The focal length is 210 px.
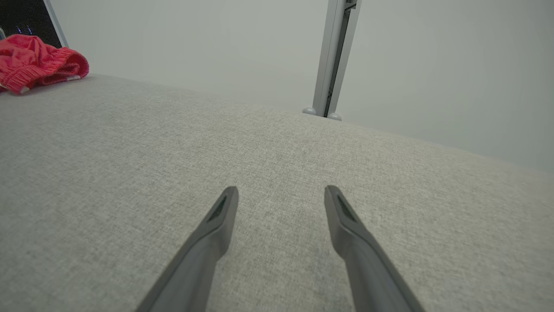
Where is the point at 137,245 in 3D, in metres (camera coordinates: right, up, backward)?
(-0.068, -0.035, -0.103)

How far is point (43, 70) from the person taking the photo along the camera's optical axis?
0.908 ft

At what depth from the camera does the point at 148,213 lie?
119mm

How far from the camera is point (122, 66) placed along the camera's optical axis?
769 millimetres

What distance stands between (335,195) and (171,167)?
115 millimetres

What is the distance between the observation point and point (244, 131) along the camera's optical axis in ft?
0.665

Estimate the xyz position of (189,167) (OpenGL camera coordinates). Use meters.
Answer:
(-0.062, 0.004, -0.152)

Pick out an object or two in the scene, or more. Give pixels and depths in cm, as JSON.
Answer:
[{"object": "metal post", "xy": [336, 56], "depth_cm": 52.2}, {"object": "garment", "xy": [38, 65], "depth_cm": 27.6}]

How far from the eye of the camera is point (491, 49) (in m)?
0.394

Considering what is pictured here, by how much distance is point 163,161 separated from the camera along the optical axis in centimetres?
15.6

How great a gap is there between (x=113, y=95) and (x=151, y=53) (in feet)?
1.816

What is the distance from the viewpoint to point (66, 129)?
187 millimetres

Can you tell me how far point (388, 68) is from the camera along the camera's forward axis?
0.481 m

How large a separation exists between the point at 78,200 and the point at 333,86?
0.575 m

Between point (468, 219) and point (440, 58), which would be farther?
point (440, 58)

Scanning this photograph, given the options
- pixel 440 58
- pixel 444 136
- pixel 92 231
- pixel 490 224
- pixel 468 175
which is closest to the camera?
pixel 92 231

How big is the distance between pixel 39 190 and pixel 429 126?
0.667 metres

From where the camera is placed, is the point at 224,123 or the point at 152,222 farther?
the point at 224,123
